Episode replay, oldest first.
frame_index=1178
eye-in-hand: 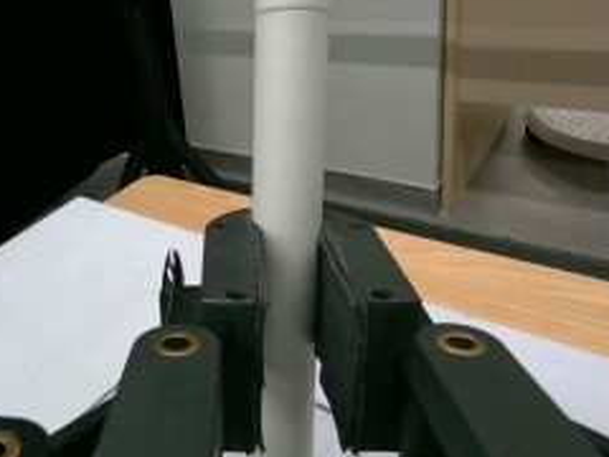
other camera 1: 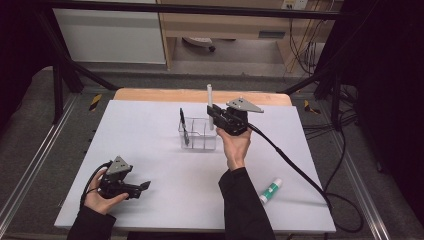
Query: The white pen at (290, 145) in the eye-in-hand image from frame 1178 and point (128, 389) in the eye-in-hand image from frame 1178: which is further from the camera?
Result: The white pen at (290, 145) in the eye-in-hand image from frame 1178.
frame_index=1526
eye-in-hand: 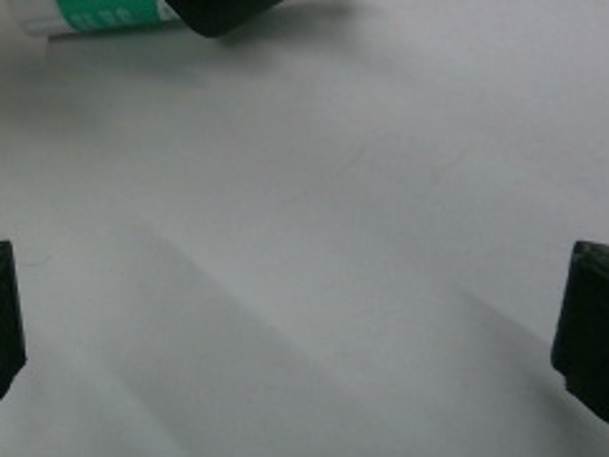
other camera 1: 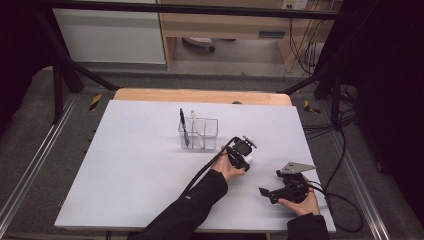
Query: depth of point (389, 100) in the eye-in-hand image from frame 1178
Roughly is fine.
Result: 1481mm.
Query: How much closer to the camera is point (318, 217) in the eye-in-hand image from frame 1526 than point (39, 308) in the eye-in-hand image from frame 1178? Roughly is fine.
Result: 283mm.
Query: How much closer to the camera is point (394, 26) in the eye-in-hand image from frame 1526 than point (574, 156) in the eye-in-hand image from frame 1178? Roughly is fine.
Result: 1628mm.
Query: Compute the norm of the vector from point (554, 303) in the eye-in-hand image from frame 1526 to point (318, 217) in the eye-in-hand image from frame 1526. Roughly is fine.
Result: 52mm.
